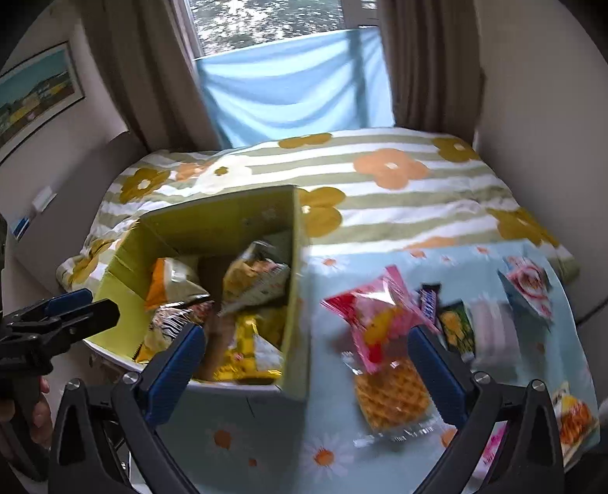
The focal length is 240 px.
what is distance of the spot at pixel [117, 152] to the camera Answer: about 40.3 inches
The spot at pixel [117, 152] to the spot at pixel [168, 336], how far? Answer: about 55.3 inches
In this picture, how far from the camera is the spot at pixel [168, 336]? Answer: about 10.1 inches
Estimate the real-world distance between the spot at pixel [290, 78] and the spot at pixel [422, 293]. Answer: about 53.5 inches
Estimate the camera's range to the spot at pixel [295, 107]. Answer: about 49.6 inches
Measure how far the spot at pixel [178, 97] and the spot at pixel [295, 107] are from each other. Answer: about 28.4 inches
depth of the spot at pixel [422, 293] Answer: about 11.6 inches
